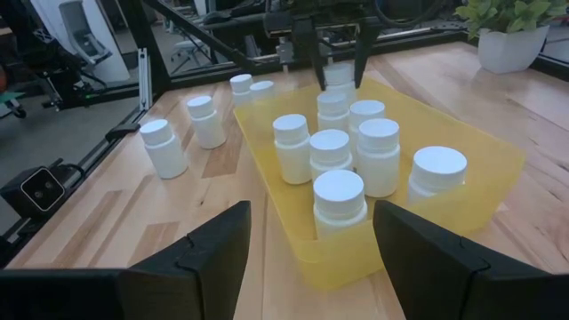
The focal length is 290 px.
Query: Does the end effector need a leftward or rightward shift to align with the yellow basket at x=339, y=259?
Result: Easy: right.
Query: Does the end effector need a leftward or rightward shift to align with the bottle at x=378, y=140?
Result: Easy: right.
Query: Suppose you drive the end effector forward by 4 cm. Would you still come up short of the yellow basket? True or false?
Result: true
Query: Teleop check: in the wrist view, should I jog up or down to line up with the yellow basket, and how far?
Result: Roughly 7.5 cm down.
